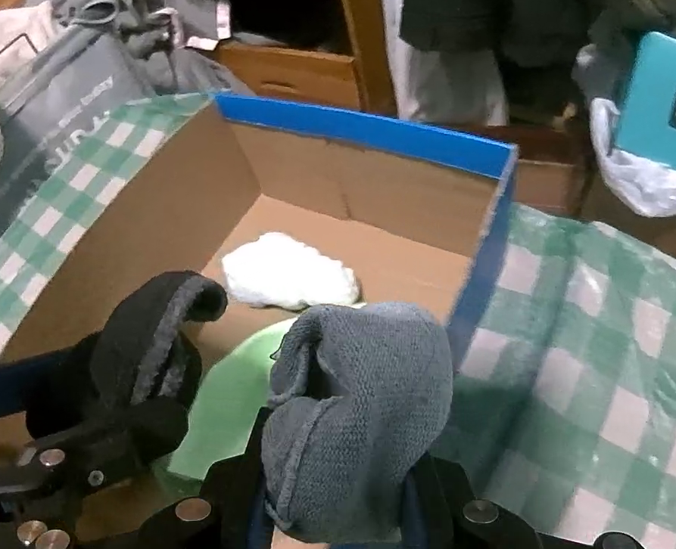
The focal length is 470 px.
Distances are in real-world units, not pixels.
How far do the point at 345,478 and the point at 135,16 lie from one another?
0.975 m

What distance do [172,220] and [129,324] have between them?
0.706ft

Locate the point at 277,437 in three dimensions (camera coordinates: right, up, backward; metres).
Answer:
(-0.012, -0.033, -0.091)

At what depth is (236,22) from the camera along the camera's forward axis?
92.5cm

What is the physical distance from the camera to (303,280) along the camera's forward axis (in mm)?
307

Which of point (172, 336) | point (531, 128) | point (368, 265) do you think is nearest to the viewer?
point (172, 336)

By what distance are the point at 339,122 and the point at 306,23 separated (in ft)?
2.799

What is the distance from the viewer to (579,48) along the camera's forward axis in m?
0.486

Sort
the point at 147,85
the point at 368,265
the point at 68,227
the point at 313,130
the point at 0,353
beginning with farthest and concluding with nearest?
1. the point at 147,85
2. the point at 68,227
3. the point at 368,265
4. the point at 313,130
5. the point at 0,353

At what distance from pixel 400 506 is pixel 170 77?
93.5 centimetres

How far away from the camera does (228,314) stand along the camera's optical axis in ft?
1.132

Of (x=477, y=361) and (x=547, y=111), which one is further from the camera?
(x=547, y=111)

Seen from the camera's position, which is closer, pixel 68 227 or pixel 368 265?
pixel 368 265

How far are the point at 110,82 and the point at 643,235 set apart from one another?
2.418 feet

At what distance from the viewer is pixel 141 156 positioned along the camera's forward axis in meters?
0.487

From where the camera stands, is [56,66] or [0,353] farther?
[56,66]

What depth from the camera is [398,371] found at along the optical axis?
0.094m

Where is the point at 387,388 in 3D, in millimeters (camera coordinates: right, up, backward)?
(10, -23, -91)

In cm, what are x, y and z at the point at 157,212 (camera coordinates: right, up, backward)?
(-12.9, 4.6, -31.7)

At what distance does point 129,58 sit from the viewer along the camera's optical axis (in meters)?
0.574

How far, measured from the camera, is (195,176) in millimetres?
338

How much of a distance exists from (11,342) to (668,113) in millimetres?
583

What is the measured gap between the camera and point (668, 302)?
0.870 feet
